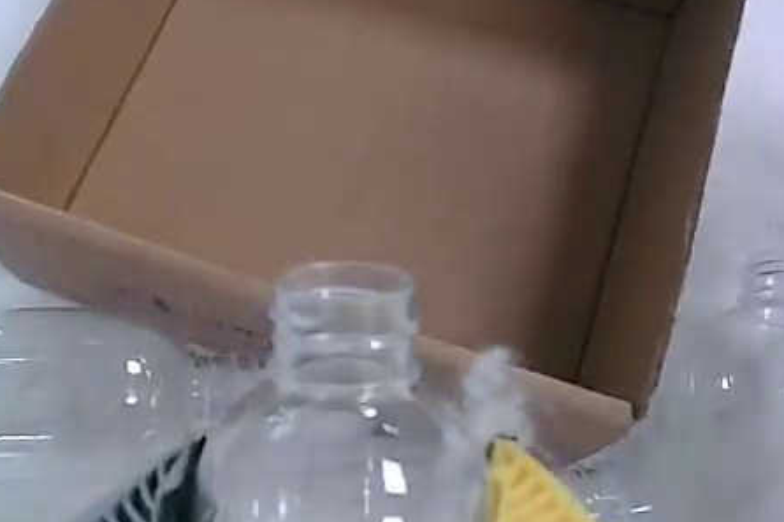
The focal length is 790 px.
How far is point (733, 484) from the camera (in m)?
0.19
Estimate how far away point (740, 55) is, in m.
0.23
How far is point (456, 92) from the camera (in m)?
0.23
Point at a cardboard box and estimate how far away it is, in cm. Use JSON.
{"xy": [428, 139], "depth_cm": 22.9}
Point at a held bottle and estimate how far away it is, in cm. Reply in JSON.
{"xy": [762, 438], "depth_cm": 19.4}
